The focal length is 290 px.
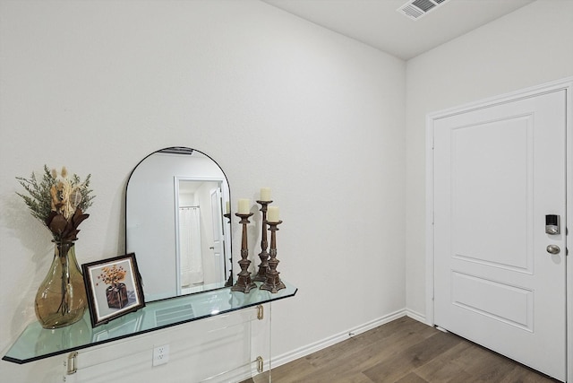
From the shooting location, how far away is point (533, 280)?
2168 millimetres

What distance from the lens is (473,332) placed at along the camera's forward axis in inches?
99.0

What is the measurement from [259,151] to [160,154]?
2.24ft

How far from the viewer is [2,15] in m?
1.37

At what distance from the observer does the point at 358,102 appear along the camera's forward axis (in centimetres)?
270

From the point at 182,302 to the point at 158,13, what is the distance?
1.76 meters

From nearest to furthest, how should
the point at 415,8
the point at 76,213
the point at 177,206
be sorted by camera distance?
the point at 76,213 → the point at 177,206 → the point at 415,8

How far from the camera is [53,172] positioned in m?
1.42

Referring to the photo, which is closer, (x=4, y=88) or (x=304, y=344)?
(x=4, y=88)

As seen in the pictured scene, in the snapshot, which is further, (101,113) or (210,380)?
(210,380)

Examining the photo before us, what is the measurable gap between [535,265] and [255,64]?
2.58 metres

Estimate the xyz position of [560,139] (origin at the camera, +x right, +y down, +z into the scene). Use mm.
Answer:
(1931, -367, 2016)

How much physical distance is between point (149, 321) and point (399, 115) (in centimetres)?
288

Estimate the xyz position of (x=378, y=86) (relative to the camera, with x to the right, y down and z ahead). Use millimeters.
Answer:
(915, -1044, 2846)

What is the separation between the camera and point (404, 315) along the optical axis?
3057 mm

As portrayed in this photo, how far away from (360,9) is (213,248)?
82.8 inches

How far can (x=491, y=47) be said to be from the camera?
2393mm

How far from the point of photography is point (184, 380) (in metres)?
1.83

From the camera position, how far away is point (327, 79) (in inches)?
97.5

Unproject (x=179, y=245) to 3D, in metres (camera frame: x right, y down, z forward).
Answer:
(-0.67, 0.33, 1.78)

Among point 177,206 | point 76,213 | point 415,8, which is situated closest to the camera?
point 76,213

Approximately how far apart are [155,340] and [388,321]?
2216mm
